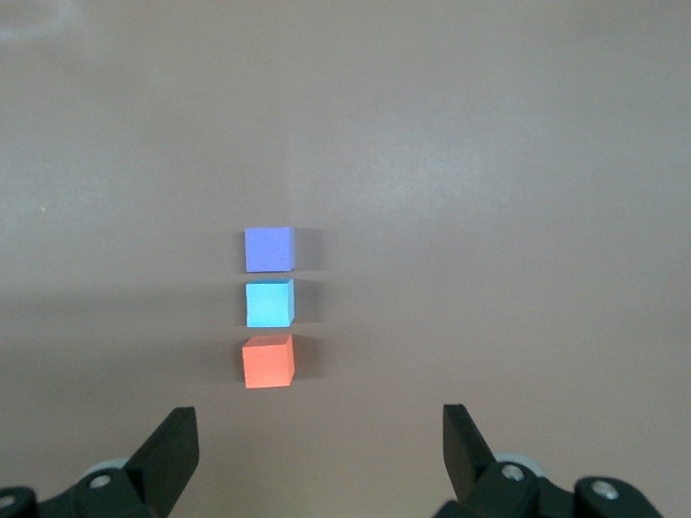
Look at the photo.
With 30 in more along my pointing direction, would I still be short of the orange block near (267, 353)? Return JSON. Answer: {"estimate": false}
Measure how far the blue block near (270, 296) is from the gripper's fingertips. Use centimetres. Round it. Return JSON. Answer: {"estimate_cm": 43}
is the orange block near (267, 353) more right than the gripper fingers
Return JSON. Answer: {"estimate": false}
